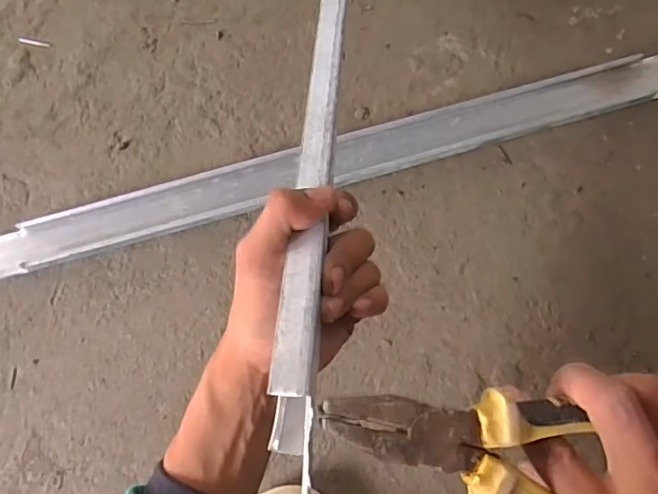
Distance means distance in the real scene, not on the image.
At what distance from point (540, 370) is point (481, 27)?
36.4 cm

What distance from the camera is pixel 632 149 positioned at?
0.56 metres

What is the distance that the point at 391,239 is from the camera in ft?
1.78

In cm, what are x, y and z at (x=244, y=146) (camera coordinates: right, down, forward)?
(-8.7, -10.4, 56.4)

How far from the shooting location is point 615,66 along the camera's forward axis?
0.55 metres

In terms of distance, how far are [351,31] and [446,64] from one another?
0.11 m

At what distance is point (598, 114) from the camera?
0.56 metres

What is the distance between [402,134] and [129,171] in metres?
0.28

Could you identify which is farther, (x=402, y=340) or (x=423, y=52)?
(x=423, y=52)

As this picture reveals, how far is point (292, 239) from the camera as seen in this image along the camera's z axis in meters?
0.28

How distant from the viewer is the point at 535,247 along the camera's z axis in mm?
534

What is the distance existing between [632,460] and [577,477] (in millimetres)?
24

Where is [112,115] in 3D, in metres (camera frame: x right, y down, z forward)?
(-0.228, -0.139, 0.574)

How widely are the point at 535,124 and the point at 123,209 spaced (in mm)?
425

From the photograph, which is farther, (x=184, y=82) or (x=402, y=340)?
(x=184, y=82)

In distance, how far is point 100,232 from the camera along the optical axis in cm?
53.6

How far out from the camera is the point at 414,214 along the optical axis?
547 millimetres

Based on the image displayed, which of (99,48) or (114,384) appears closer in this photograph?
(114,384)

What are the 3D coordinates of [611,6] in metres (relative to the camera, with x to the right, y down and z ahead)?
(0.308, -0.262, 0.586)

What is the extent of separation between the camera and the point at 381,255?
21.25 inches

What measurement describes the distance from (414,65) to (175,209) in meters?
0.29
